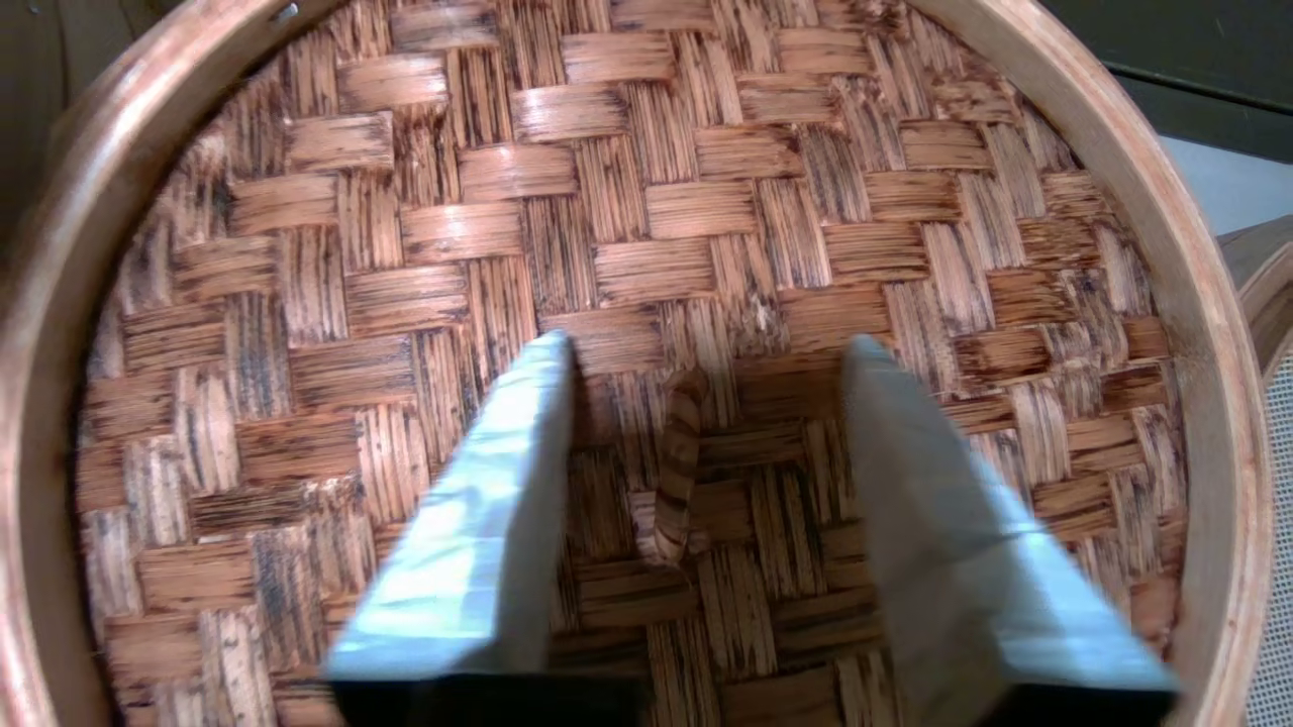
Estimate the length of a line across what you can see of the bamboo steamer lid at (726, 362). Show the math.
Real span: about 24.7 cm
Opposite edges: (89, 362), (1173, 362)
Span in pixels = 1173 - 89 = 1084 px
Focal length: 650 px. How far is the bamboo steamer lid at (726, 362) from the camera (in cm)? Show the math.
Depth = focal length * real span / span in pixels = 650 * 24.7 / 1084 = 14.8 cm
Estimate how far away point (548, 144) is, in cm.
14.5
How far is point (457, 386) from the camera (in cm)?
13.7
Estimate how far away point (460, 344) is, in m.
0.138
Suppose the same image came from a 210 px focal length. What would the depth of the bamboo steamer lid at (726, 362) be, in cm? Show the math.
Depth = focal length * real span / span in pixels = 210 * 24.7 / 1084 = 4.8 cm
